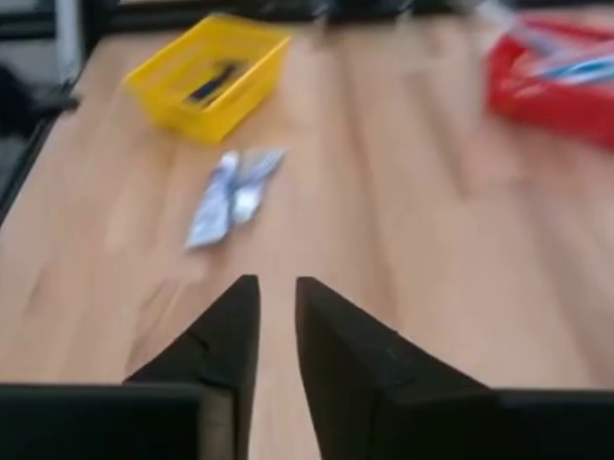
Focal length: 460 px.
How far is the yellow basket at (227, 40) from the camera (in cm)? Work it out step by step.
Actual span: about 16.5 cm
Opposite edges: (154, 122), (278, 29)
Span in pixels = sqrt((278 - 154)^2 + (122 - 29)^2) = 155 px
Depth = focal length * actual span / span in pixels = 460 * 16.5 / 155 = 49.0 cm
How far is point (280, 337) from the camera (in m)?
0.317
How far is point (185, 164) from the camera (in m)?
0.447
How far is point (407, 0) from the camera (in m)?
0.584
